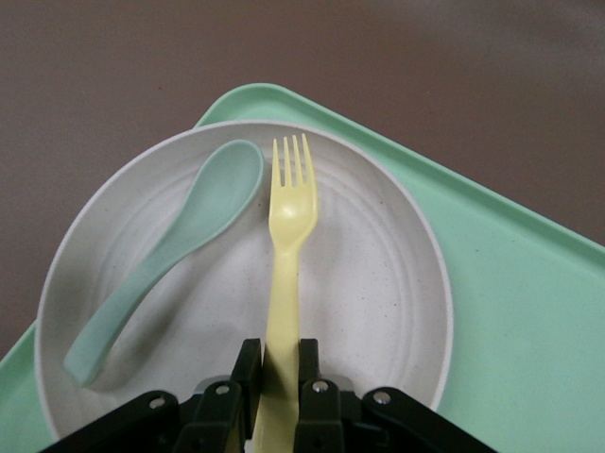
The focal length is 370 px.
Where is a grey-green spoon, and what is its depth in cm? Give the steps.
Location: (170, 255)
Edge pixels: (80, 383), (255, 144)
Size in the image = √((255 − 80)² + (383 − 144)²) = 296 px
Physical size ≈ 13.9 cm
Distance from the camera = focal length × physical size ÷ size in the image = 370 × 13.9 ÷ 296 = 17.4 cm
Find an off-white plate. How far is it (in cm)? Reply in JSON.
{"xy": [378, 283], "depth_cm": 19.0}
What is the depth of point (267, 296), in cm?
19.3
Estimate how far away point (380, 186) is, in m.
0.19
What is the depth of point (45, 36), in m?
0.28
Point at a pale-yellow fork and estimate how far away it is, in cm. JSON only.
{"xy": [291, 217], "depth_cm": 18.2}
